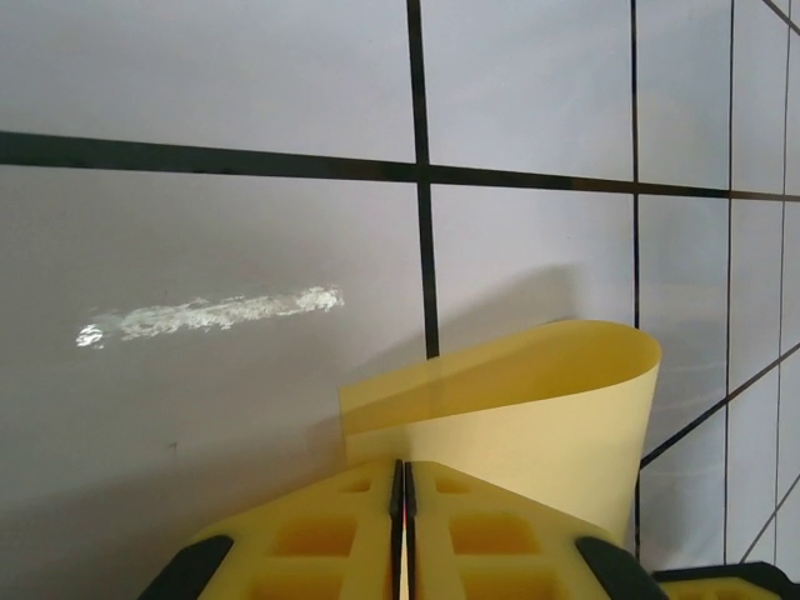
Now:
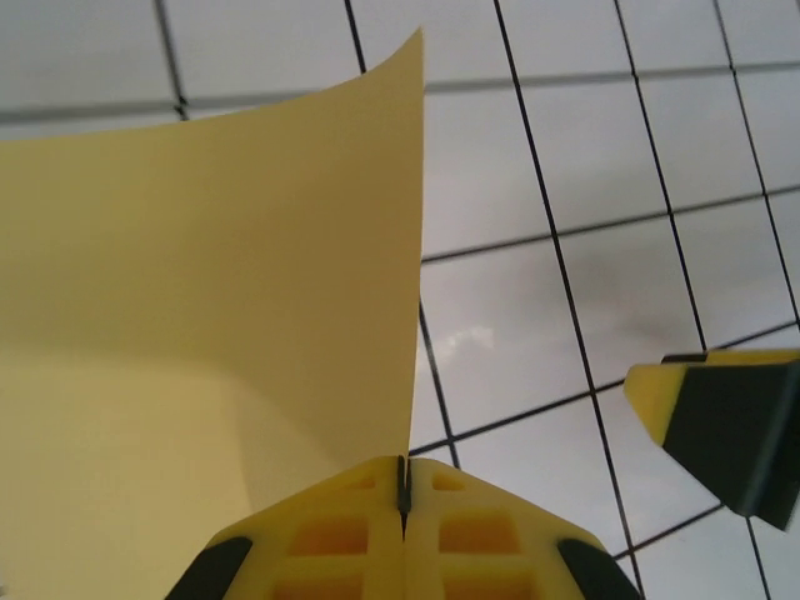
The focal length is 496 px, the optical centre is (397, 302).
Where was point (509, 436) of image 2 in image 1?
hidden
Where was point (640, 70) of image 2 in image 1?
out of view
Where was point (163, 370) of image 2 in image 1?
out of view
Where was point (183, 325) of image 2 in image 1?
out of view
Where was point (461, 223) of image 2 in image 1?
[526, 112]
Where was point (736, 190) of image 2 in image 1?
[770, 184]
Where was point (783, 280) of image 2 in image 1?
[779, 308]
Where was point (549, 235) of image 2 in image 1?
[630, 186]
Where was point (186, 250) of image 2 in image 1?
out of view
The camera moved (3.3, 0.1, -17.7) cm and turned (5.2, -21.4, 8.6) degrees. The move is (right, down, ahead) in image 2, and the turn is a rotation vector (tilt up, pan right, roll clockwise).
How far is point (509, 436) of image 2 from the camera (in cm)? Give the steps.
In image 1: hidden, so can't triangulate
Estimated depth: about 28.4 cm
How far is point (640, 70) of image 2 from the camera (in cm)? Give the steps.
In image 1: out of view, so can't triangulate
Estimated depth: about 34.8 cm
